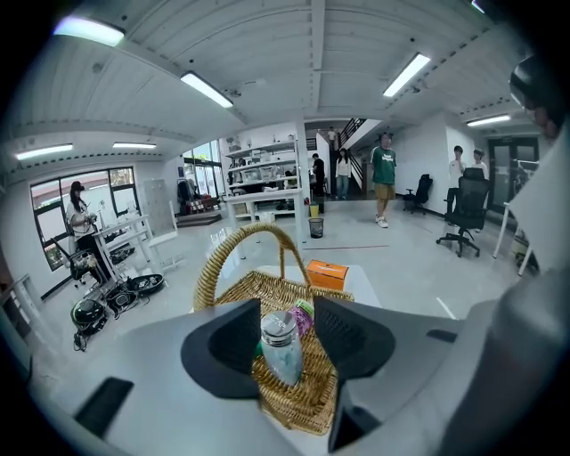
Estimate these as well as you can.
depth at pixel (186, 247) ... 214 centimetres.
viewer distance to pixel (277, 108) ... 260 centimetres.
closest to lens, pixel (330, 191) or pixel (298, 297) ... Pixel (298, 297).
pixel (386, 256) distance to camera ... 129 centimetres.
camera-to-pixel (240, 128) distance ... 311 centimetres.
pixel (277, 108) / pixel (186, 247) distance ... 372 centimetres.
